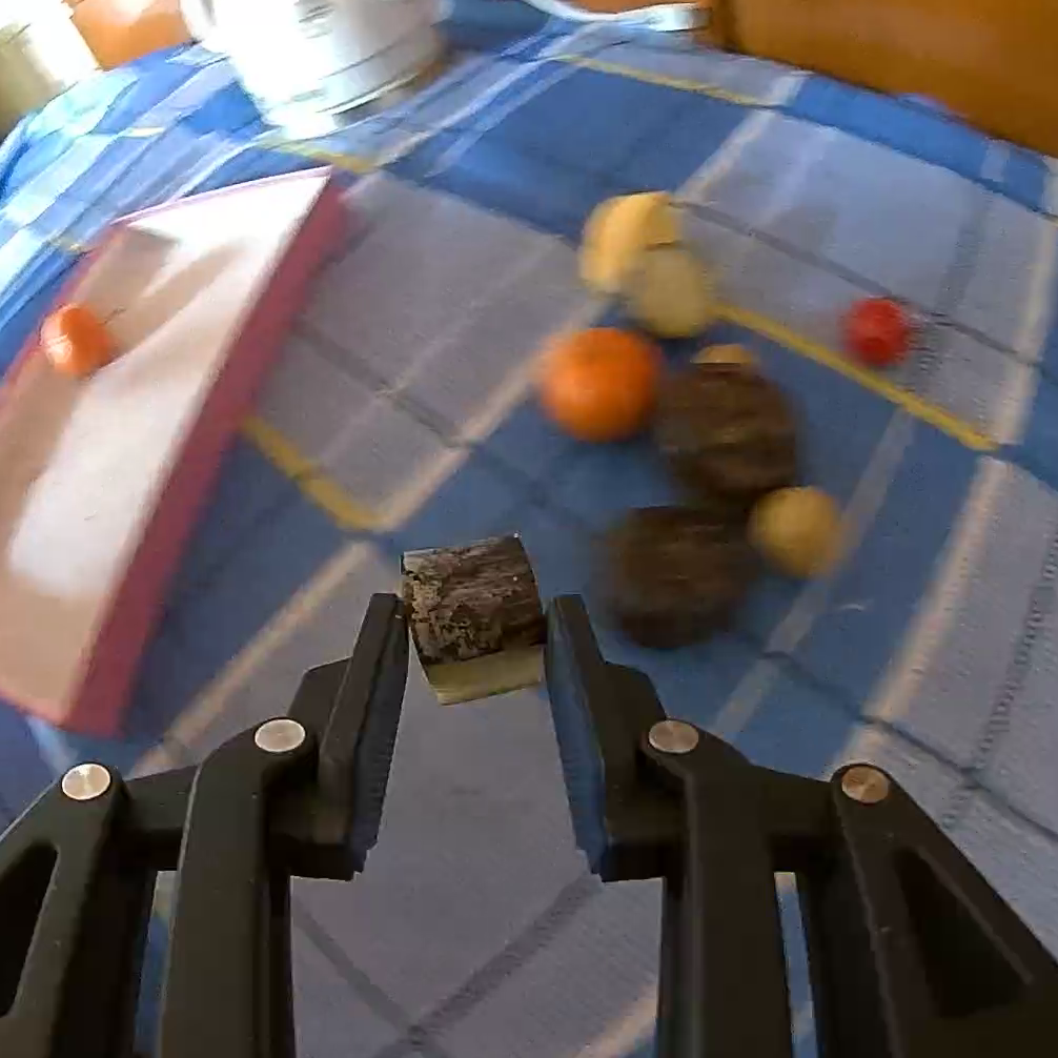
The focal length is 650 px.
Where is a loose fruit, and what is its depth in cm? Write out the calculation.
Position in the image: (603, 384)
Edge pixels: (540, 384), (656, 384)
Size in pixels = 656 - 540 = 116 px
Physical size ~ 3.9 cm
Distance from the camera = focal length * physical size / size in pixels = 650 * 3.9 / 116 = 21.9 cm
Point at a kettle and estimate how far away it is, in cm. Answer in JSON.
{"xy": [321, 12], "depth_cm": 34.6}
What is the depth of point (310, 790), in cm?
7.1
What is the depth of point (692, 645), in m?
0.18
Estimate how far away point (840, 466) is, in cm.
19.4
